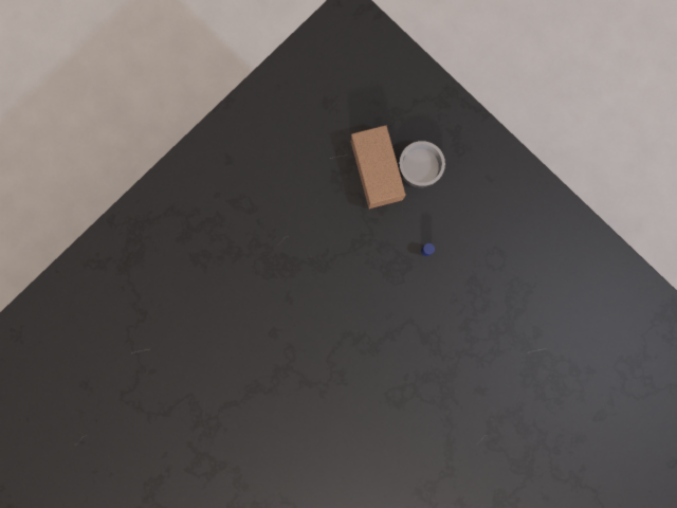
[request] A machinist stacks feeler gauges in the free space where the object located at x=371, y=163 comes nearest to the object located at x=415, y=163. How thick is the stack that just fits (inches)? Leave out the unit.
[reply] 0.2
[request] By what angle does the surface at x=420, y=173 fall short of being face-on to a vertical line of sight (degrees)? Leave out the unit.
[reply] 0
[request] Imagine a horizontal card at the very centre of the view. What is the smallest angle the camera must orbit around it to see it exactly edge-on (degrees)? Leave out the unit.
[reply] 84
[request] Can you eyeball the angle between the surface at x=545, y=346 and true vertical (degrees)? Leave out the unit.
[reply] 90
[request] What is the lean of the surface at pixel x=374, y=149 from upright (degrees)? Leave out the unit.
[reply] 90
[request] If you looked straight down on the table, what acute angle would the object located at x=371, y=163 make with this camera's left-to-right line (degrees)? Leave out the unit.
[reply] 75
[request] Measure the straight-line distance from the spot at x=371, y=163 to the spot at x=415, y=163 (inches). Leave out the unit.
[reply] 2.8
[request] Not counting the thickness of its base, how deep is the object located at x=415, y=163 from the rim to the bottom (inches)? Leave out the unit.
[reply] 0.8
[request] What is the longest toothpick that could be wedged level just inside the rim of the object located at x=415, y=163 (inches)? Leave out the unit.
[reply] 2.1
